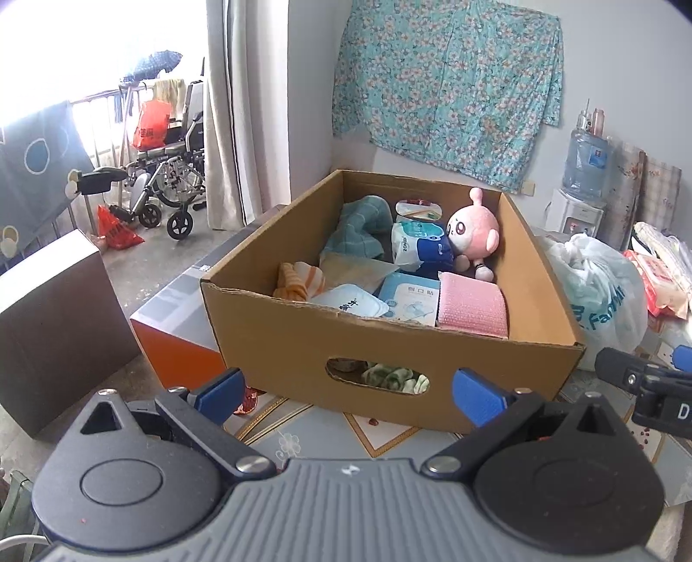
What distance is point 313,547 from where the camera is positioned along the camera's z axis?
37 mm

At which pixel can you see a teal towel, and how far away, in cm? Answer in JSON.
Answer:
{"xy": [359, 229], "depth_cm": 49.0}

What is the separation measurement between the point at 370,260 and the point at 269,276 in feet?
0.518

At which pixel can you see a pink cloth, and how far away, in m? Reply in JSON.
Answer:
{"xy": [472, 305], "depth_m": 0.364}

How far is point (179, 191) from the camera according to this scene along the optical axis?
1.593 m

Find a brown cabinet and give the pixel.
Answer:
(56,324)

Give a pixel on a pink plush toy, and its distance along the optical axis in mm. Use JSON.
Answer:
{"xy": [472, 227], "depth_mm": 452}

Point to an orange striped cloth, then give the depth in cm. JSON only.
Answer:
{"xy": [299, 281], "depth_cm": 33.8}

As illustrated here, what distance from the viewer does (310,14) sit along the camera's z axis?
1.252 meters

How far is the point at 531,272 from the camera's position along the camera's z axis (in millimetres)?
306

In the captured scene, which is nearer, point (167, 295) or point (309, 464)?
point (309, 464)

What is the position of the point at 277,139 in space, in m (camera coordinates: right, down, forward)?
(-0.373, -0.720, 1.460)

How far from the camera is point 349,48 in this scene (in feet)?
5.220

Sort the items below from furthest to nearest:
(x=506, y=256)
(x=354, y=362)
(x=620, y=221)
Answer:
(x=620, y=221) > (x=506, y=256) > (x=354, y=362)

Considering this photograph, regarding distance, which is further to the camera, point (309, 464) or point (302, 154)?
point (302, 154)

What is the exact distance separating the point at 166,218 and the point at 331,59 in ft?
4.563

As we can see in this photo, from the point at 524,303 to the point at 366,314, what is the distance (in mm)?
167

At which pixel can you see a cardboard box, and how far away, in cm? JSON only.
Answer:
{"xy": [277, 329], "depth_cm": 23.8}

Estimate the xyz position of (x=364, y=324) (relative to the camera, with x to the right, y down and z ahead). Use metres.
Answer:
(0.008, 0.026, 0.214)

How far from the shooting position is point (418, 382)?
252 millimetres

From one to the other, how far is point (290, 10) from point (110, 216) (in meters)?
1.453

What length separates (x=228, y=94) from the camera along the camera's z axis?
131.5 cm

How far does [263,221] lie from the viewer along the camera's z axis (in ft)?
2.415
